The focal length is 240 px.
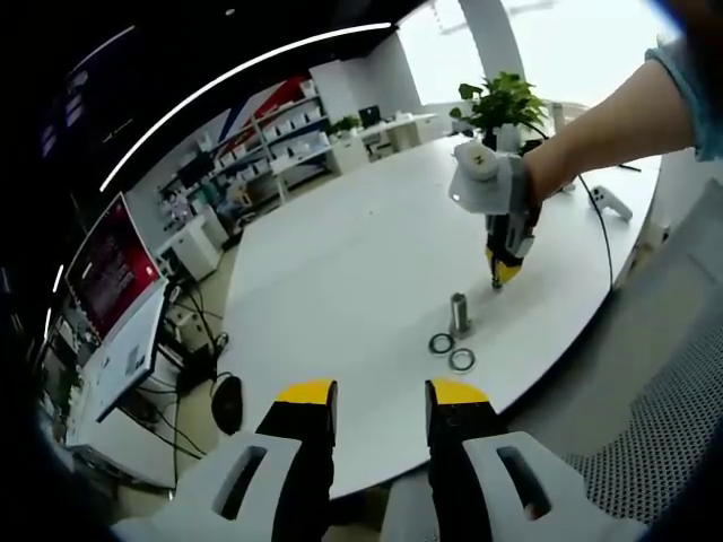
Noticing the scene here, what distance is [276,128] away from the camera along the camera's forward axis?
378.9cm

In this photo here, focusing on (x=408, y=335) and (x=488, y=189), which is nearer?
(x=488, y=189)

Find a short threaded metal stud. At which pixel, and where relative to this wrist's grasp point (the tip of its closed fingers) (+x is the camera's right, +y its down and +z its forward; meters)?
[459, 314], offset (0.109, -0.001, 0.165)

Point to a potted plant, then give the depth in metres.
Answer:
(503, 102), 0.634 metres

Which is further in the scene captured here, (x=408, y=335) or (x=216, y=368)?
(x=216, y=368)

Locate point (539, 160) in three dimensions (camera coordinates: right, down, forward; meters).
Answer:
(0.181, -0.127, 0.196)

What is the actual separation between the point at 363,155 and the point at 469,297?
2769 millimetres

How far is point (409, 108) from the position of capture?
3.475 m

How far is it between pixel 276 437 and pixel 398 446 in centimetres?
23.3

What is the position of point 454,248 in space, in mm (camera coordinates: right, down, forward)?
(158, -53, 458)

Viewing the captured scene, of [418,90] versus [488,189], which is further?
[418,90]

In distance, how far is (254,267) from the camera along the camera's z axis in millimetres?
702

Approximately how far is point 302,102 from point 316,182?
1.850 meters

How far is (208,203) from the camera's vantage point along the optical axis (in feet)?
10.533

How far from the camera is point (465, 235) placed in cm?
47.6

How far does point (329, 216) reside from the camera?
792mm

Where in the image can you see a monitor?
[113, 271]

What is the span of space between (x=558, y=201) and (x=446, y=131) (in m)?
3.180

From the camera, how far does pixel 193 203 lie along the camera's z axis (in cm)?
317.7

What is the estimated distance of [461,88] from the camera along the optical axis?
0.702m

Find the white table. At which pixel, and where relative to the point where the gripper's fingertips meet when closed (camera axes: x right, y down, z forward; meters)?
[339, 248], offset (-0.088, -0.118, 0.474)
